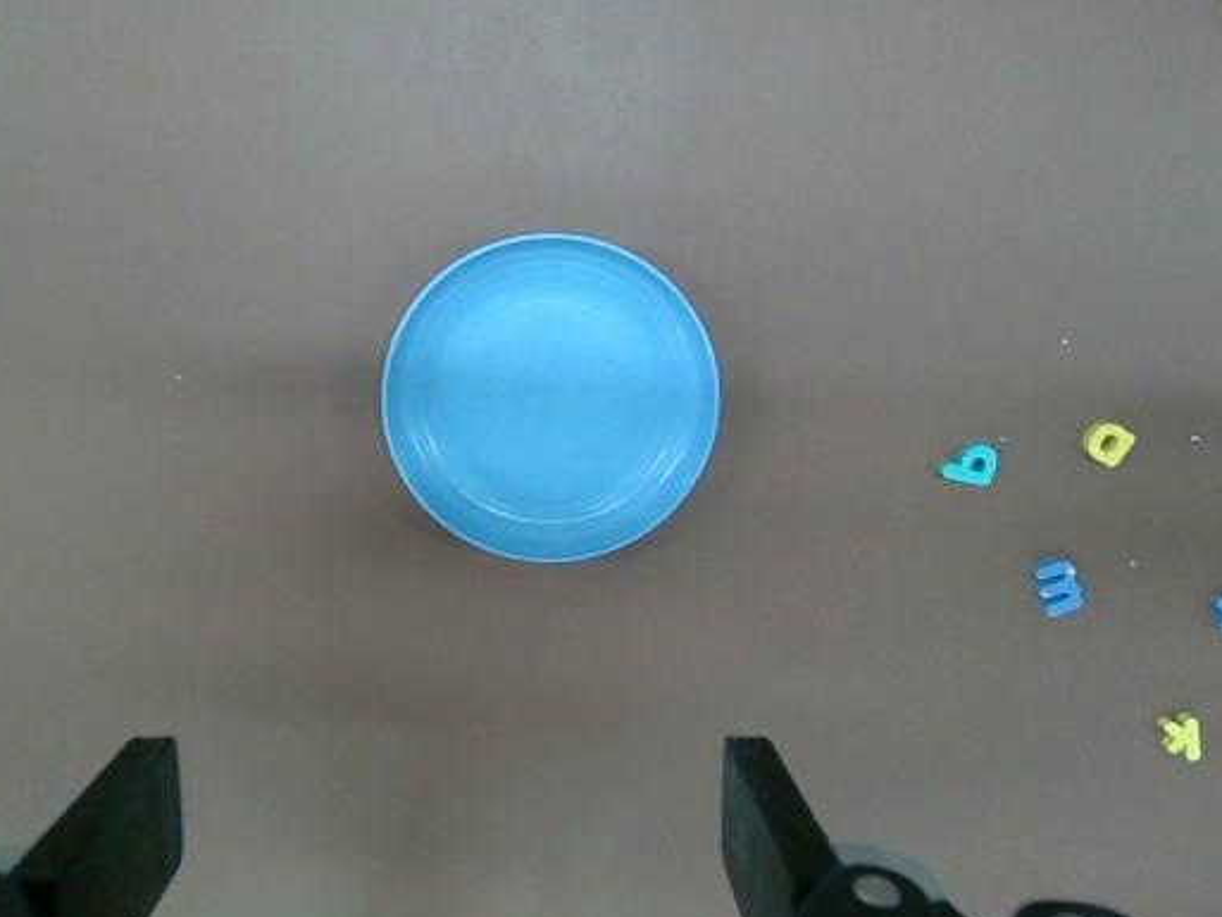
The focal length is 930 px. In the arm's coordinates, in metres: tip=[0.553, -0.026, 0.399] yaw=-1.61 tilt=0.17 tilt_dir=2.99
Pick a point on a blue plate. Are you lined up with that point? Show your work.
Blue plate: at (549, 375)
Where the gripper would land: (506, 341)
Error right in the image: about 0.025 m
Error up in the image: about -0.020 m
Image right, in the arm's axes = (cos(yaw), sin(yaw)) = (cos(-1.61), sin(-1.61)) = (-0.039, -0.999)
Image up, in the arm's axes = (-sin(yaw), cos(yaw)) = (0.999, -0.039)
Move = error right * image right + error up * image up = 0.025 * (-0.039, -0.999) + (-0.020) * (0.999, -0.039) = (-0.021, -0.024) m
Target = tip + move = (0.553, -0.026) + (-0.021, -0.024) = (0.532, -0.050) m
Distance to move = sqrt((-0.021)^2 + (-0.024)^2) = 0.032 m
Lined up (within 0.02 m)? 0.032 >= 0.02, so no
